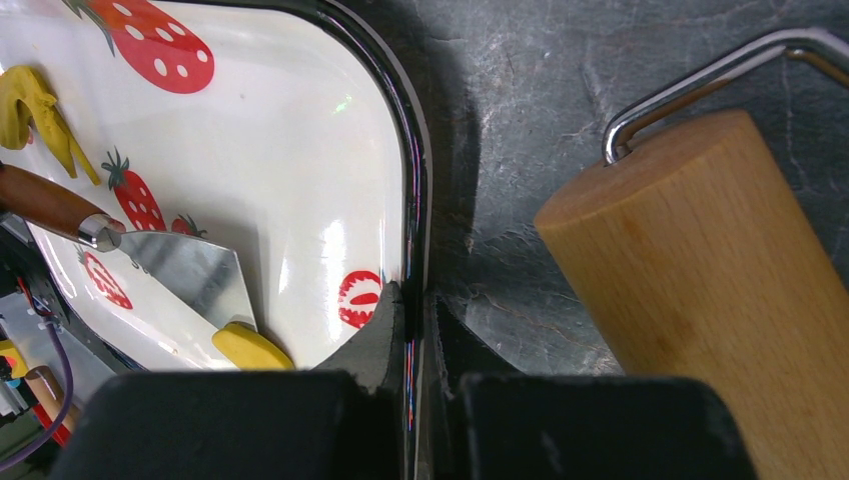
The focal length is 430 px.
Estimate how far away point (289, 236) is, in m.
0.173
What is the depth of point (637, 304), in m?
0.072
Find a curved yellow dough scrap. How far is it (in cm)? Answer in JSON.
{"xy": [27, 100], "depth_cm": 23.8}
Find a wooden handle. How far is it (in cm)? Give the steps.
Location: (36, 199)
Endpoints: (36, 224), (53, 183)
Apparent span = √((53 - 36)² + (224 - 183)²) = 44 px
Actual span ≈ 2.5 cm
Distance = focal length · actual span / apparent span = 430 · 2.5 / 44 = 24.4 cm
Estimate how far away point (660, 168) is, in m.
0.066
